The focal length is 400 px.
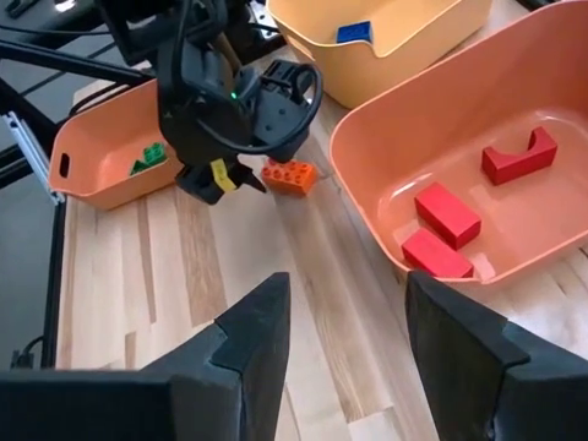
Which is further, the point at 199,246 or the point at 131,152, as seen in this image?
the point at 131,152

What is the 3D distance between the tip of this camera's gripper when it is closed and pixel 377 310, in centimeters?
29.0

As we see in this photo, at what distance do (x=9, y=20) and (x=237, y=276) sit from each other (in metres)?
0.95

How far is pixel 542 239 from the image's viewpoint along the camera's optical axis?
35.9cm

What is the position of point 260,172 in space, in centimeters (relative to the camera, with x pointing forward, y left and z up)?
(52.4, 4.4, 6.3)

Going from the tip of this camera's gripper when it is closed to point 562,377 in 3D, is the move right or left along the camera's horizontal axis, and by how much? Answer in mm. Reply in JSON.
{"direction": "right", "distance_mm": 20}

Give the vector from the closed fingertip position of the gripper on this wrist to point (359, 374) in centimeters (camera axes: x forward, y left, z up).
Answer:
(25.0, -4.7, -12.1)

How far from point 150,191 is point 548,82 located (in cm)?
50.6

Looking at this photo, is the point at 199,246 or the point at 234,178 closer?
the point at 234,178

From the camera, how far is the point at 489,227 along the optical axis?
1.255 feet

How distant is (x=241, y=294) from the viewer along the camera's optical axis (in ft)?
1.45

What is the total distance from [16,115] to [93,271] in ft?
0.96

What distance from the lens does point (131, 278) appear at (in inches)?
20.04

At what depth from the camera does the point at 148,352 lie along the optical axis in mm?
445

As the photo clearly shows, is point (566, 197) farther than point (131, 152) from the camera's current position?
No

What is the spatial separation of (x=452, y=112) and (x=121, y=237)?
0.45 m

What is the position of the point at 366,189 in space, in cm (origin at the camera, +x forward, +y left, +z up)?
(40.5, -7.5, 3.2)

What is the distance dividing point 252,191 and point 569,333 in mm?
366

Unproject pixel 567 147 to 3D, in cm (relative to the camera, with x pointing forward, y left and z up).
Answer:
(39.4, -28.0, 7.5)

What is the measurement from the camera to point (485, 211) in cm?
39.2

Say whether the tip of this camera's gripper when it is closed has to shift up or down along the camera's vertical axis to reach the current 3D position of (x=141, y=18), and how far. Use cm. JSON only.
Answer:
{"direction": "up", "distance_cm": 16.6}

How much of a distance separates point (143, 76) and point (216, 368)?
65.0 cm

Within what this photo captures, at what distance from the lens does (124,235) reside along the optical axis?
55.2 centimetres

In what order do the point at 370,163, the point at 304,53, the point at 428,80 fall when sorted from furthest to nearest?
the point at 304,53, the point at 370,163, the point at 428,80

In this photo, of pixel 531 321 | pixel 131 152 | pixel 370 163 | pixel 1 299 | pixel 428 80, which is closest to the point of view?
pixel 531 321

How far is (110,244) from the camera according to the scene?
0.55m

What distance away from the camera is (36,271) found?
72.33 inches
